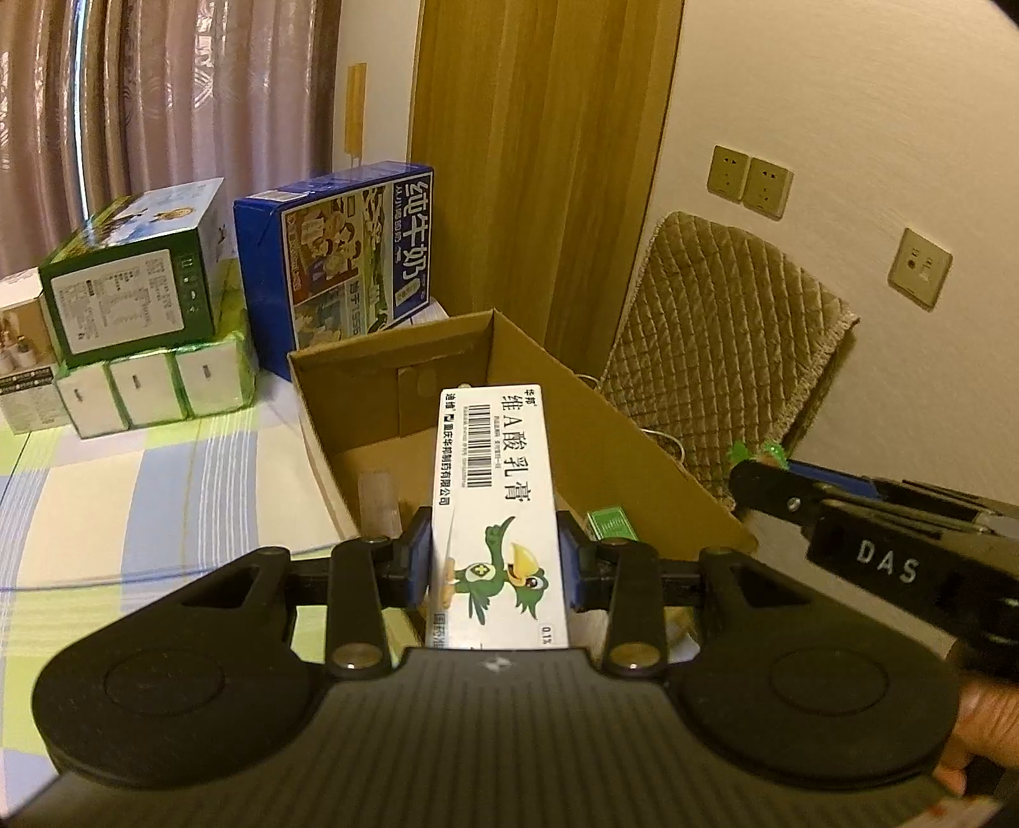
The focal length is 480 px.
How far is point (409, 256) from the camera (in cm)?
65.5
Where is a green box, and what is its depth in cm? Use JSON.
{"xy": [134, 274], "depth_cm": 36.6}
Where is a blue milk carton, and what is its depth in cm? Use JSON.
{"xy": [357, 255], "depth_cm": 55.7}
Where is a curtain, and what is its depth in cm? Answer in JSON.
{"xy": [160, 96], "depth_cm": 88.7}
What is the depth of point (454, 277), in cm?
80.1
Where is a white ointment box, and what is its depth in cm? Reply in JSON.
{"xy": [497, 510], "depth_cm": 14.1}
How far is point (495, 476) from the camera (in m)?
0.151
